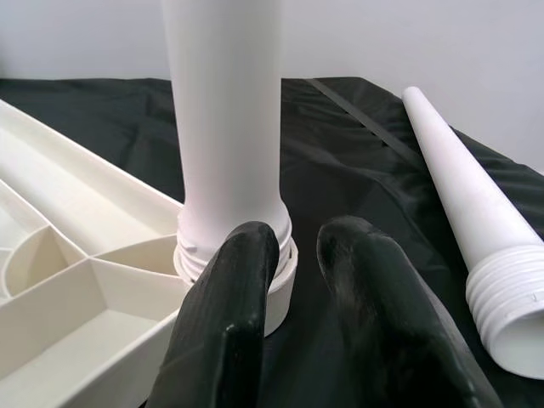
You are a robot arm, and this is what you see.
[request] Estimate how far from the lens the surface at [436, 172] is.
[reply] 28.5 centimetres
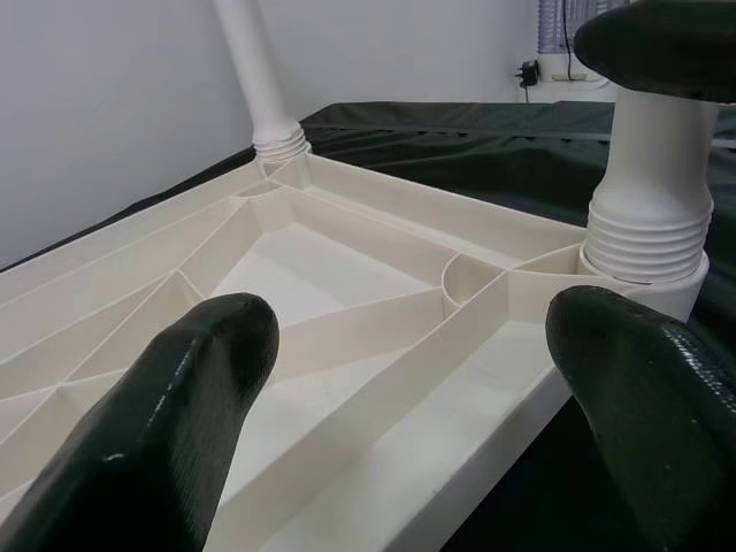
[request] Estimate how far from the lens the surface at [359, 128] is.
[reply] 60.8 centimetres
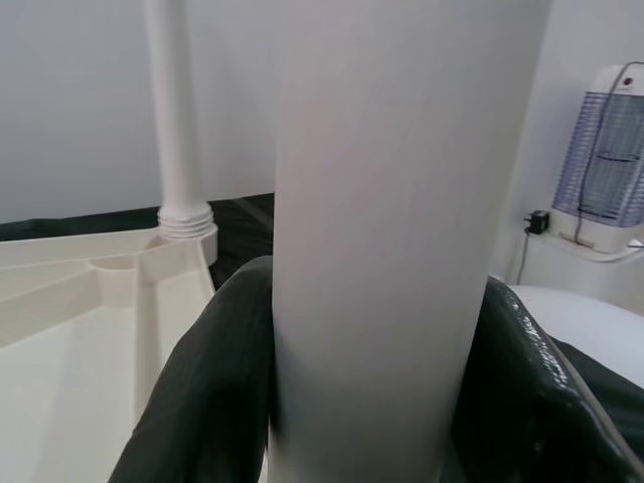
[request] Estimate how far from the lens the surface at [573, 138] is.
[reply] 93.7 centimetres
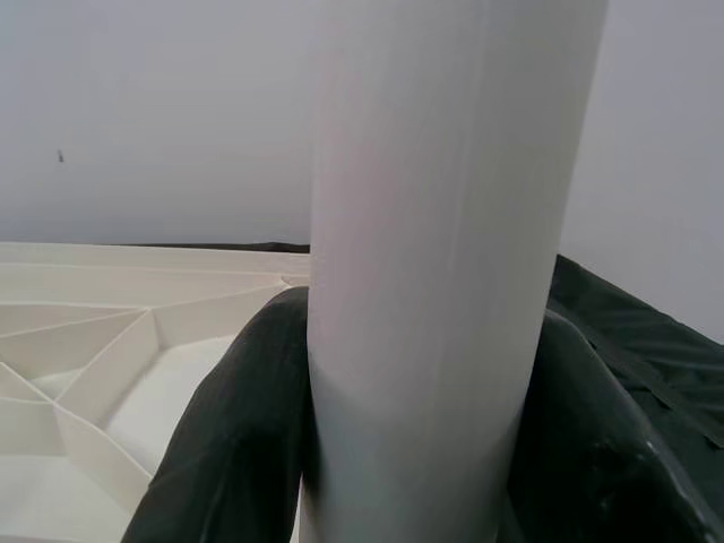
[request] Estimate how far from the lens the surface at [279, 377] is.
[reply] 6.0 centimetres
